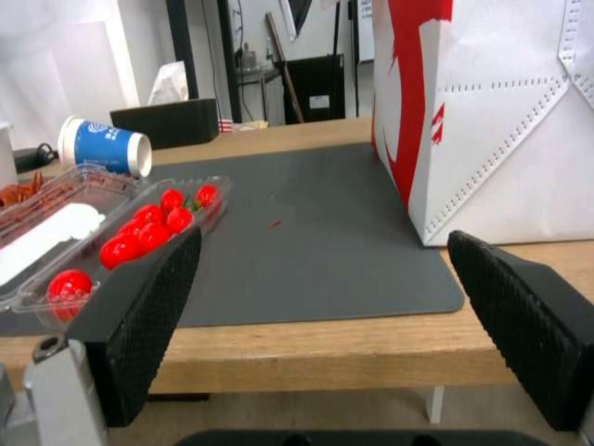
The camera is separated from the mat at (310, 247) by 27.6 cm.
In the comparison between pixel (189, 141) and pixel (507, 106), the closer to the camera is pixel (507, 106).
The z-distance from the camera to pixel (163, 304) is 9.1 cm.
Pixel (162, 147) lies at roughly 73.6 cm from the camera.
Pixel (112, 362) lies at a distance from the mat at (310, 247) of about 21.4 cm.
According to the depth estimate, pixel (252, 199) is 38.9 cm from the camera.
